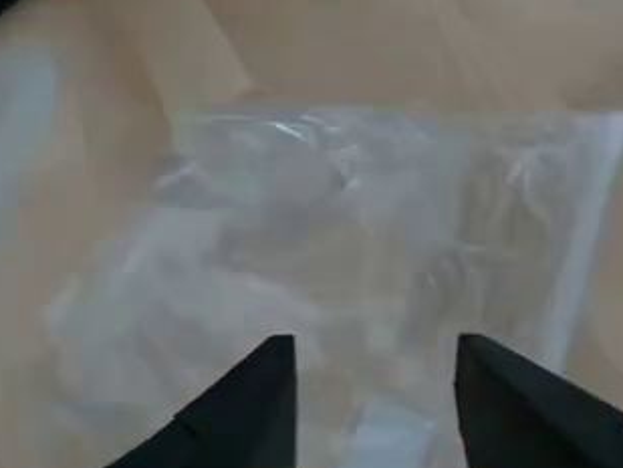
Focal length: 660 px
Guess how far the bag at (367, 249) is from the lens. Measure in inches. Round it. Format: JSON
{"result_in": 9}
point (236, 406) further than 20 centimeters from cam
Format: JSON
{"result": false}
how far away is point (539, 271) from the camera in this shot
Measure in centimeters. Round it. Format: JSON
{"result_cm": 19}
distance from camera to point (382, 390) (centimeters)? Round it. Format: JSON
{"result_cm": 19}
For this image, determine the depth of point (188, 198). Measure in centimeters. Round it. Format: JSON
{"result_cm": 27}
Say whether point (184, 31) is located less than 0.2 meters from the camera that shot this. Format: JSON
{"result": false}
